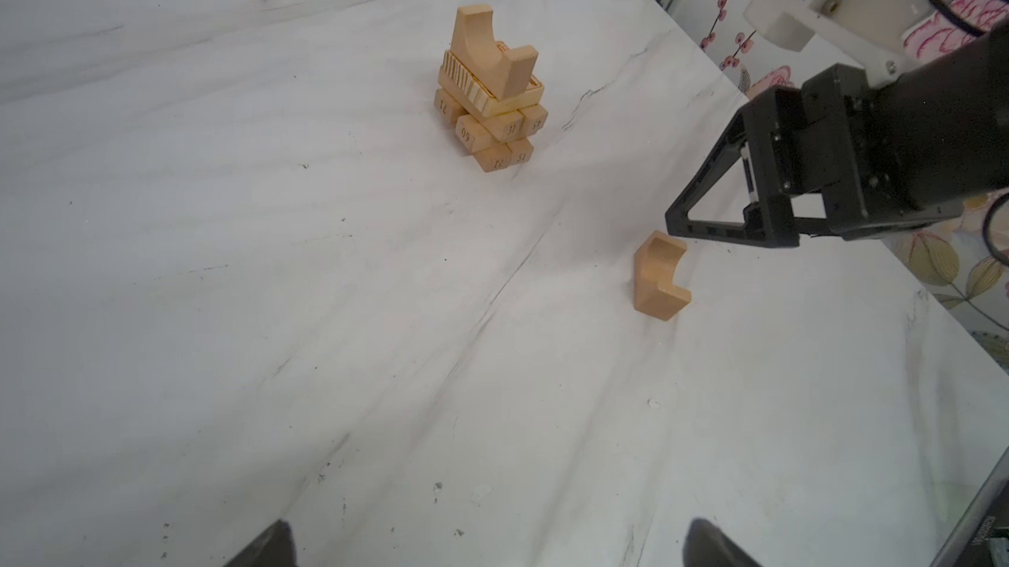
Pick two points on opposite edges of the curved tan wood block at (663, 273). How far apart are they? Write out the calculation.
Physical size ≈ 6.6 cm
Edges: (663, 232), (663, 320)
Apparent size = 320 − 232 = 88 px
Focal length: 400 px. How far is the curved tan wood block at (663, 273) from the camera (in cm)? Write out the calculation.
Distance = focal length × physical size ÷ apparent size = 400 × 6.6 ÷ 88 = 30.0 cm
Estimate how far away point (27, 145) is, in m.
0.240
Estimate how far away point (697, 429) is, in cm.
28.2
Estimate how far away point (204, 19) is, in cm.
33.4
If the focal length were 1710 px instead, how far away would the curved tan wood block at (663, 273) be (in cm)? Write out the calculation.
Distance = focal length × physical size ÷ apparent size = 1710 × 6.6 ÷ 88 = 128.2 cm
